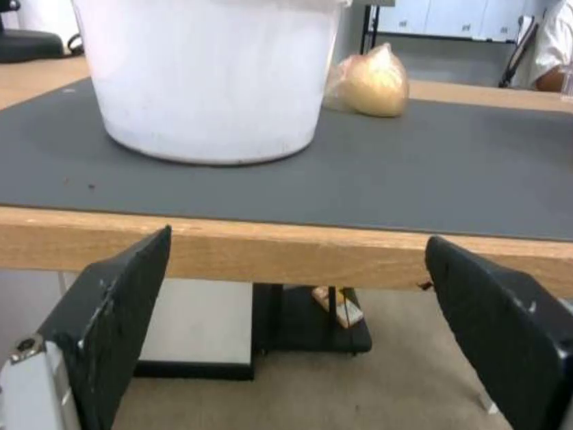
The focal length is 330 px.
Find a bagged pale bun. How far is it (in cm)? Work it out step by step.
Position in the image: (373, 87)
Edges: (342, 99), (406, 73)
Size in the image = √((406 − 342)² + (99 − 73)²) = 69 px
Real size ≈ 8.3 cm
Distance from the camera = focal length × real size / size in the image = 330 × 8.3 / 69 = 39.7 cm
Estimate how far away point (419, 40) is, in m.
2.776
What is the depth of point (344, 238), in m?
0.188
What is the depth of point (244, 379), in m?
1.119
